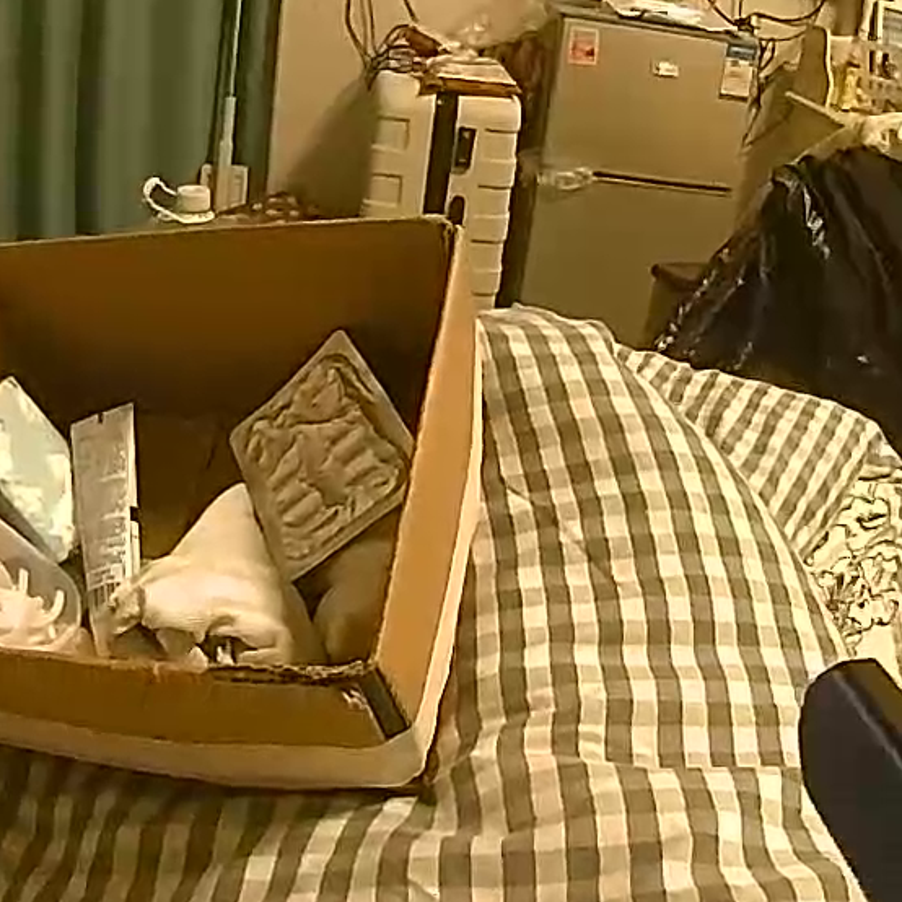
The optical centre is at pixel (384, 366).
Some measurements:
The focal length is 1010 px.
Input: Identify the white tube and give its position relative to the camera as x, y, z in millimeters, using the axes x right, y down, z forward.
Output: [-109, 55, 383]
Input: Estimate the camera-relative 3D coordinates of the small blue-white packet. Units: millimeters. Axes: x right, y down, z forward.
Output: [-147, 39, 379]
